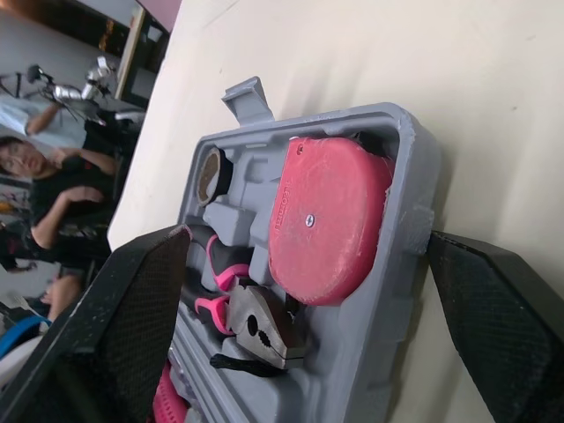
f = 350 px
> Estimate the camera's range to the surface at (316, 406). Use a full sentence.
In this image, the depth of the surface at (316, 406) is roughly 109 mm.
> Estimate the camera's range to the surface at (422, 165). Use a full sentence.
In this image, the depth of the surface at (422, 165) is roughly 87 mm.
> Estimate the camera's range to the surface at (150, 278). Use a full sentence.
In this image, the depth of the surface at (150, 278) is roughly 72 mm.
